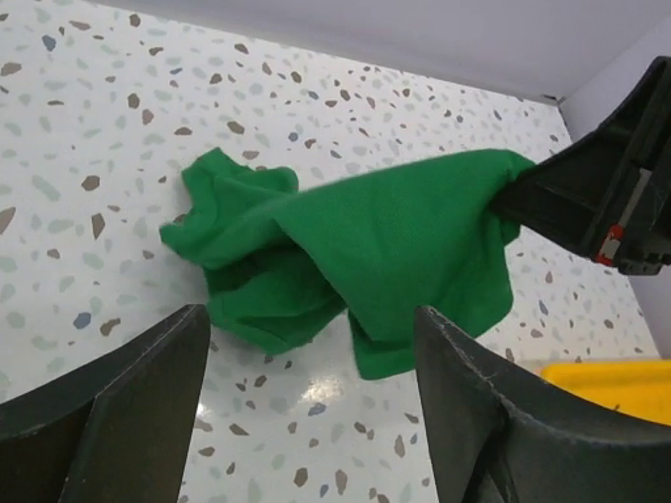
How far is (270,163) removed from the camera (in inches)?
23.03

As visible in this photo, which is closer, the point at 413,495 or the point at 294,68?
the point at 413,495

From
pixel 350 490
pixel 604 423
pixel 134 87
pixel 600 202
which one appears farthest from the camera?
pixel 134 87

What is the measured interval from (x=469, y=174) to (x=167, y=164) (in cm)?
33.6

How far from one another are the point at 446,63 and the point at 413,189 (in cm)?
57.1

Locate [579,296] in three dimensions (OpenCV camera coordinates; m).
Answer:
(0.347, 0.064, 0.723)

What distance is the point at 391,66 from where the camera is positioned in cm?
76.3

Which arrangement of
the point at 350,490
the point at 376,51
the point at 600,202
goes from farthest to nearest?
the point at 376,51, the point at 350,490, the point at 600,202

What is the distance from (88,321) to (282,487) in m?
0.219

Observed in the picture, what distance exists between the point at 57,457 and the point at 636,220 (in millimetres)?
249

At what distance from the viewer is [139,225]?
19.21 inches

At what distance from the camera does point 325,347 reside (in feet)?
1.709

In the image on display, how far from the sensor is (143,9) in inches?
23.59

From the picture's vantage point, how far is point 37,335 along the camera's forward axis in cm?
41.3

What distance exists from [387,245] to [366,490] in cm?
27.8

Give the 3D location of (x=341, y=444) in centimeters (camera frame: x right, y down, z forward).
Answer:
(0.5, 18.1, 48.6)

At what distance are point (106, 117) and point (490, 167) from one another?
0.399 meters

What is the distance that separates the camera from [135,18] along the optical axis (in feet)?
1.926

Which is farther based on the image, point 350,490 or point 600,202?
point 350,490

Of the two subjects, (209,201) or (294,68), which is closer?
(209,201)

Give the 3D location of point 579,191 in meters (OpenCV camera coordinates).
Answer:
(0.133, -0.033, 0.275)

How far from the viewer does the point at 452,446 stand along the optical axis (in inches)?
4.09

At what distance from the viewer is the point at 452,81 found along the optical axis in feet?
2.697
